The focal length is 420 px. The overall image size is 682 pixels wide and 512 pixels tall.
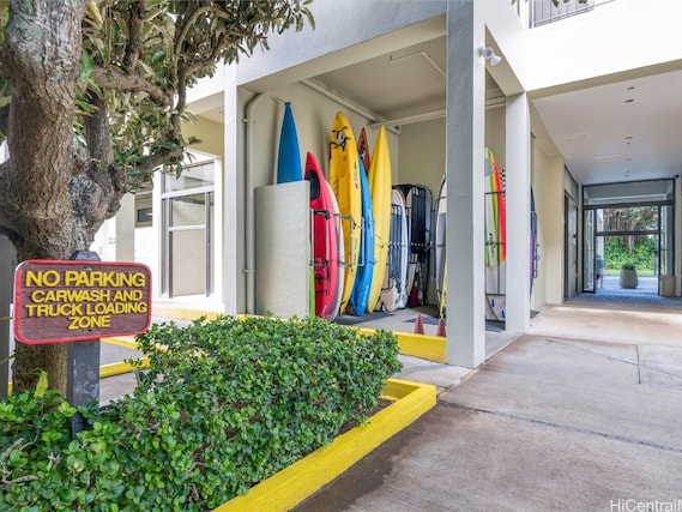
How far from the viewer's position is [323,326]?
7.71 ft

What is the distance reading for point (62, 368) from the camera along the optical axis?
1571mm

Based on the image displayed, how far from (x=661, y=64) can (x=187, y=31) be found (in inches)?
184

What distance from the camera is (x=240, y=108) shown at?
4.87m

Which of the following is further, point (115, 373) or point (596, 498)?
point (115, 373)

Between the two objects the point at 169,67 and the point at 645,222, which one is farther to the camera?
the point at 645,222

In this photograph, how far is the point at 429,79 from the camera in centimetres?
567

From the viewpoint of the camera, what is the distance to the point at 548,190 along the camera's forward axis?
8.16 metres

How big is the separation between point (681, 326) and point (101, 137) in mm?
6643

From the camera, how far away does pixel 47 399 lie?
128 cm

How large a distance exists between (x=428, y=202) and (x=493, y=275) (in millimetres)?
1963

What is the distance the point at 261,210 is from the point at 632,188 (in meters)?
11.1

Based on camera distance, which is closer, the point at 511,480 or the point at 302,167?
the point at 511,480

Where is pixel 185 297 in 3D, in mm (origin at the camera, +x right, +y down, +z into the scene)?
(-2906, 780, 7668)

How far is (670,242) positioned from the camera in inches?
407

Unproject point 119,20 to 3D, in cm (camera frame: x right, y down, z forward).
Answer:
(-98, -103, 180)

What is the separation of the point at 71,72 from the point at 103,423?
3.17 feet

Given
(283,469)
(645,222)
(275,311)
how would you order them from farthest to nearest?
1. (645,222)
2. (275,311)
3. (283,469)

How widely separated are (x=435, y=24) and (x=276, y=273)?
114 inches

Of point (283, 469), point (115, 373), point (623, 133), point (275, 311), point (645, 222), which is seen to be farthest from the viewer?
point (645, 222)

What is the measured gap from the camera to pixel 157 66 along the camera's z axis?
215 cm

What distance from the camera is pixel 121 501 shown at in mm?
1152

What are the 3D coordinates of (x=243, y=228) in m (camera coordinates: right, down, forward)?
(-1.14, -0.32, 4.84)
